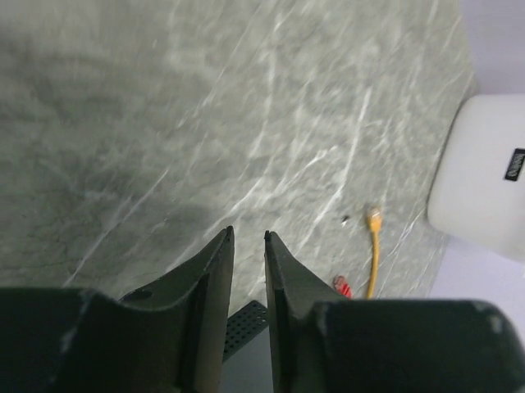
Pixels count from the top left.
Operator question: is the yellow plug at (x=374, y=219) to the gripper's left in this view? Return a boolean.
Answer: false
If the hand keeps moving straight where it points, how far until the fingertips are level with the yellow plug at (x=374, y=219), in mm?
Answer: 118
